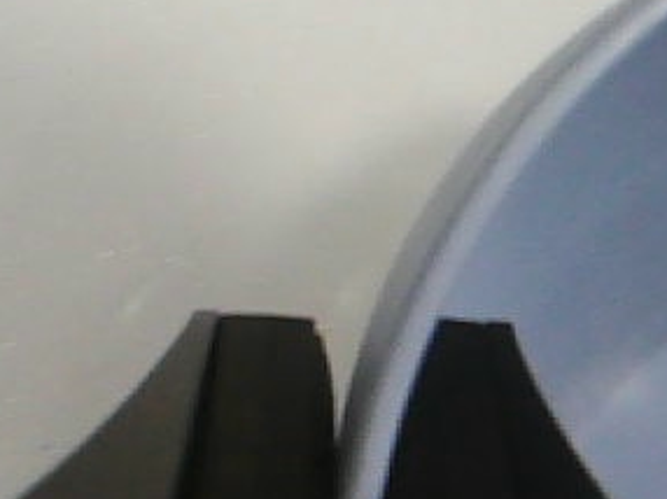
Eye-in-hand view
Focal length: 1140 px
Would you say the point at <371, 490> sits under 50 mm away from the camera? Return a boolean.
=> false
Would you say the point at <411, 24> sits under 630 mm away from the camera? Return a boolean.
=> true
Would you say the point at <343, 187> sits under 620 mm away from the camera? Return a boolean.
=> true
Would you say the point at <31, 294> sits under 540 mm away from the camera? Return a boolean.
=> true
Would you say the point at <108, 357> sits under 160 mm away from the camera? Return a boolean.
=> false
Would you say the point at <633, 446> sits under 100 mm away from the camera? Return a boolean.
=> false
